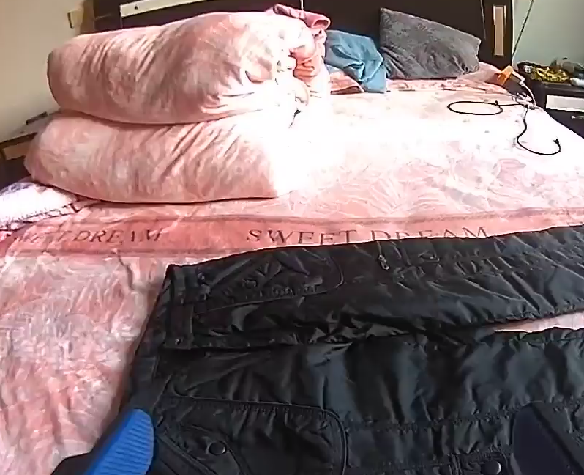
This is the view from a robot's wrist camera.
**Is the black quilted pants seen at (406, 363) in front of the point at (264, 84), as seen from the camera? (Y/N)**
Y

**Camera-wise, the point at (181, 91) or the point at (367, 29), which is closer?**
the point at (181, 91)

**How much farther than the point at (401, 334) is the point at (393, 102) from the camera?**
95 centimeters

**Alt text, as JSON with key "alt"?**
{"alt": "Black pants laid flat on a pink bed, with a folded pink quilt and pillows behind them"}

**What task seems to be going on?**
Someone or something seems to be laying out or folding a piece of clothing.

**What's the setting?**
It's a bedroom, with things lying on a bed covered in a pink patterned sheet.

